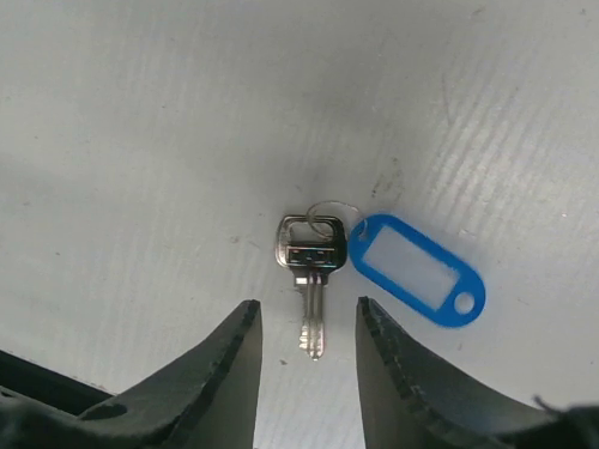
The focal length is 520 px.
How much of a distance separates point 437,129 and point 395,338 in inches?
3.28

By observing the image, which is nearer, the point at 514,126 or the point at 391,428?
the point at 391,428

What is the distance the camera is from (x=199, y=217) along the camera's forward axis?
0.183 metres

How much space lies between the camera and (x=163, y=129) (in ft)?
0.585

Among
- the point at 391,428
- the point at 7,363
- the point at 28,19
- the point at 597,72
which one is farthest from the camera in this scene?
the point at 7,363

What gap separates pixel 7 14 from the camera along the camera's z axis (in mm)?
177

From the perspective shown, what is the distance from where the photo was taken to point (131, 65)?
0.175 m

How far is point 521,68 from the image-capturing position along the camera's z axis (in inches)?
6.23

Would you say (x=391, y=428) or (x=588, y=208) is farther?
(x=588, y=208)

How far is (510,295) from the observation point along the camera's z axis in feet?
0.570

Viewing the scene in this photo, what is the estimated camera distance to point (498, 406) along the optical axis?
71 mm

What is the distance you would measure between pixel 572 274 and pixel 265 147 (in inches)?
4.37

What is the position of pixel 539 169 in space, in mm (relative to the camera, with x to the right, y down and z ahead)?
(77, -18, 164)

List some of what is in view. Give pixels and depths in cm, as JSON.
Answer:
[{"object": "blue tag", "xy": [419, 268], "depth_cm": 17.6}, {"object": "silver key", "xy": [312, 268], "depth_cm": 17.6}]

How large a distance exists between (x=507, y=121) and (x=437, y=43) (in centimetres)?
3.3

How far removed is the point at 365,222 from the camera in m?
0.175

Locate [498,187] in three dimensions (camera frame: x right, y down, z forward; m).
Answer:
(0.065, -0.012, 0.167)

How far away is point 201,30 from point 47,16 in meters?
0.053
